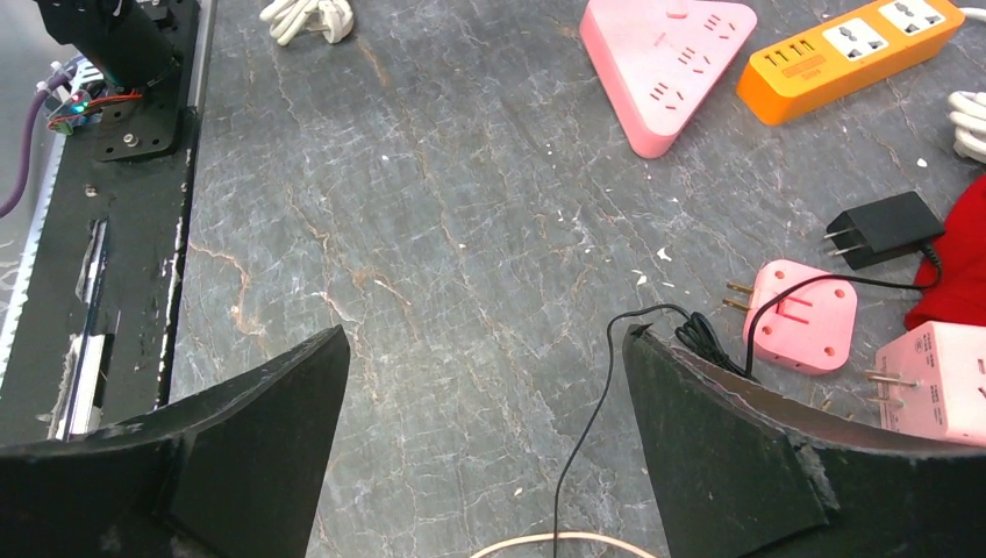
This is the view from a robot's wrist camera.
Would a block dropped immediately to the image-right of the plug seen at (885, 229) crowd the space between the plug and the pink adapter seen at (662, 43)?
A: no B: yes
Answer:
A
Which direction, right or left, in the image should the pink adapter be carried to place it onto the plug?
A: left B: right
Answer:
B
